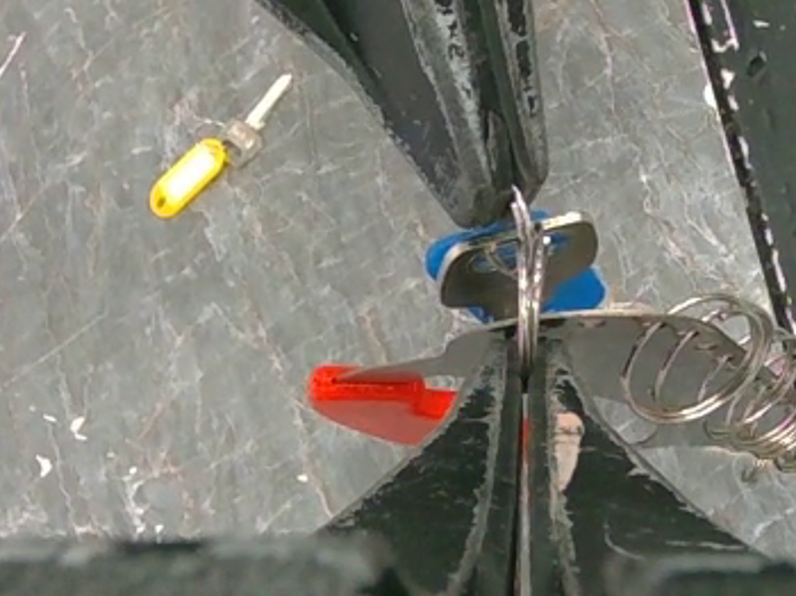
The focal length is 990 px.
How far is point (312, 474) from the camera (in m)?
0.43
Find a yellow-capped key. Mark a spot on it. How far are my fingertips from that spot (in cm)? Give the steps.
Where the fingertips would meet: pixel (525, 363), depth: about 14.9 cm
Yellow-capped key: pixel (224, 151), depth: about 49.0 cm
Ahead = object depth - fingertip depth = 49.0 - 14.9 = 34.1 cm
Right of the fingertips: about -15.5 cm
Down from the fingertips: about -6.3 cm
Distance = sqrt(ahead^2 + right^2 + down^2) = sqrt(34.1^2 + (-15.5)^2 + (-6.3)^2) = 38.0 cm
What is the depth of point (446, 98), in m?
0.12
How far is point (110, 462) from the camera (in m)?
0.46
